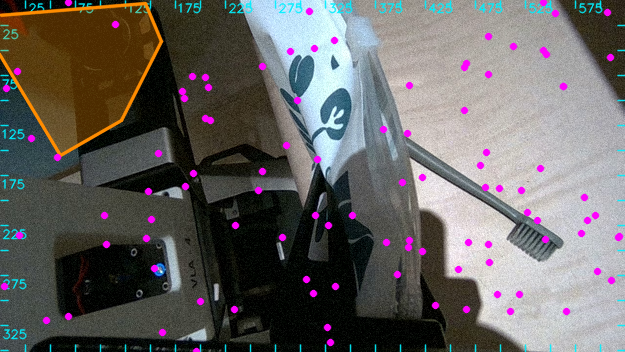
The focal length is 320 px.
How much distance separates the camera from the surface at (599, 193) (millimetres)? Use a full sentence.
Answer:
By my estimate, the surface at (599, 193) is 183 mm from the camera.
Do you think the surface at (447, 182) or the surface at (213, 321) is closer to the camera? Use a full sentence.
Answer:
Between the surface at (213, 321) and the surface at (447, 182), the nearer to the camera turns out to be the surface at (447, 182).
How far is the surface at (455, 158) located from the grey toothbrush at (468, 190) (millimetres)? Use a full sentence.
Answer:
The straight-line distance between the surface at (455, 158) and the grey toothbrush at (468, 190) is 23 mm.
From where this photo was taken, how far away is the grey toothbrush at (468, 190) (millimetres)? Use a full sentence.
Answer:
The grey toothbrush at (468, 190) sits 196 mm from the camera.
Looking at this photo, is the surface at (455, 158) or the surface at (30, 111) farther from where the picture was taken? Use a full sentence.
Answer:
As for the surface at (455, 158) and the surface at (30, 111), the farther away is the surface at (30, 111).
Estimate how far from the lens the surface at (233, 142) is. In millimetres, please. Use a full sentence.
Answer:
The image puts the surface at (233, 142) at a depth of 1121 mm.
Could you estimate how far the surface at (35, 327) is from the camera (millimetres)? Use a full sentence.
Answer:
The surface at (35, 327) appears at a camera distance of 195 mm.
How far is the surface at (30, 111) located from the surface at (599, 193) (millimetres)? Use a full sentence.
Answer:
The distance separating the surface at (30, 111) and the surface at (599, 193) is roughly 1189 mm.
